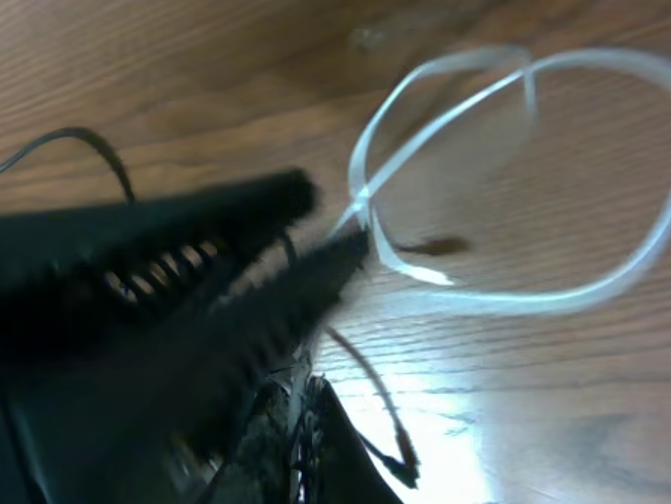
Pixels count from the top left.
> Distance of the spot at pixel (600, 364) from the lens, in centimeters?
26.3
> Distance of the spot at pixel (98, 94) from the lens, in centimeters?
32.3
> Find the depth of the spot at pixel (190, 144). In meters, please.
0.309
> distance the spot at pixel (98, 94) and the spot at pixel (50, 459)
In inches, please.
12.3
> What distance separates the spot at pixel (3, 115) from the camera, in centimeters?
34.8
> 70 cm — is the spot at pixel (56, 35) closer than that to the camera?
Yes
